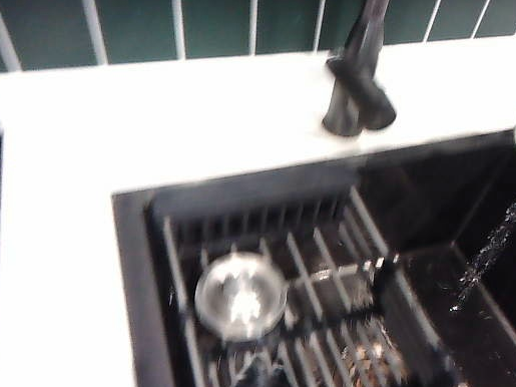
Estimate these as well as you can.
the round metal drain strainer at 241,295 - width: 0.09 m.
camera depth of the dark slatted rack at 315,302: 0.46 m.
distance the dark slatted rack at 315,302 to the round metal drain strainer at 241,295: 0.07 m.
